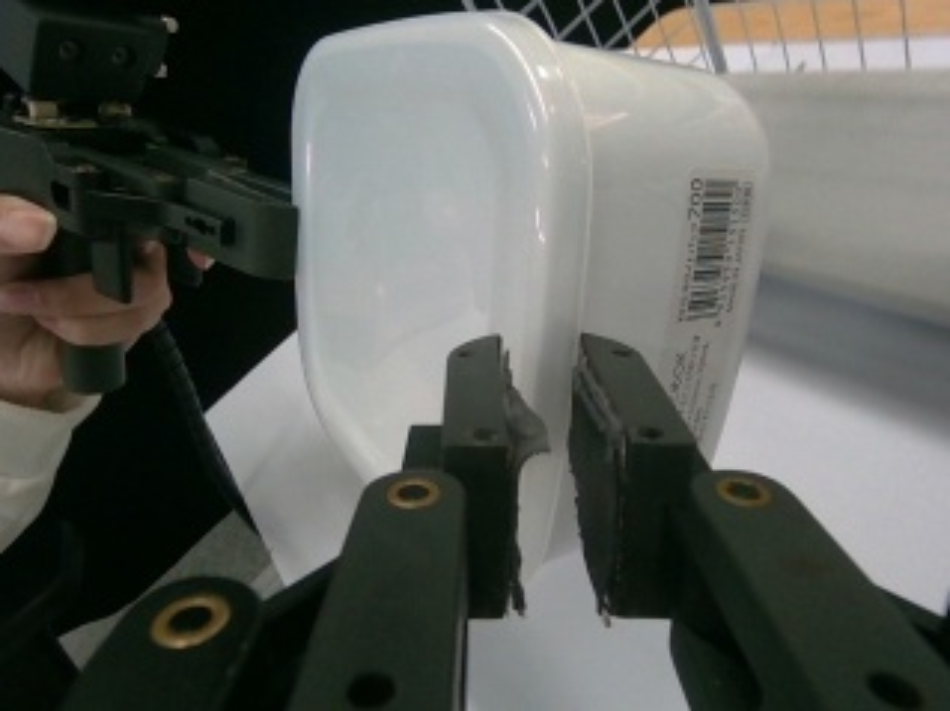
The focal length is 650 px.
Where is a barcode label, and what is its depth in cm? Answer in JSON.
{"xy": [719, 197], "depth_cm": 13.3}
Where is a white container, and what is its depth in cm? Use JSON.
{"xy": [519, 165], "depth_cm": 10.2}
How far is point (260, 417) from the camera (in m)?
0.493
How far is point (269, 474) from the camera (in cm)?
44.0
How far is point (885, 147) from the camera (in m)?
0.329
